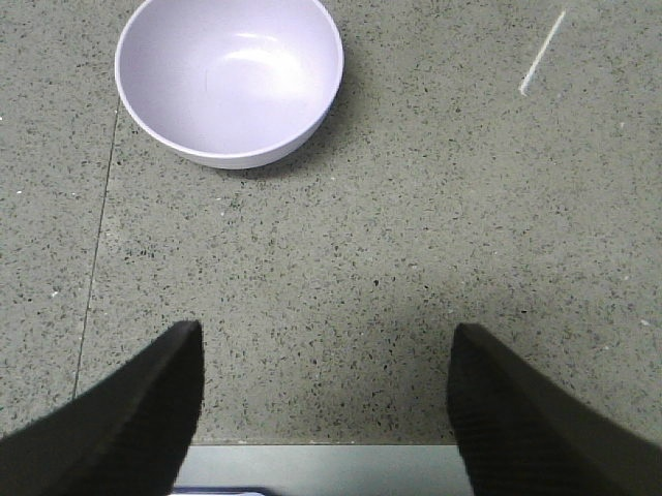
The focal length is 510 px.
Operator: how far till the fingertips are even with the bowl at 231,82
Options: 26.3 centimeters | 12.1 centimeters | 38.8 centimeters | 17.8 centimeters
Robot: 26.3 centimeters
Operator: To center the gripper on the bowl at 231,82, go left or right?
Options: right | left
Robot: left
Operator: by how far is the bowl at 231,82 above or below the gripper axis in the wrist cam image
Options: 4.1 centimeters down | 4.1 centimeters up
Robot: 4.1 centimeters up
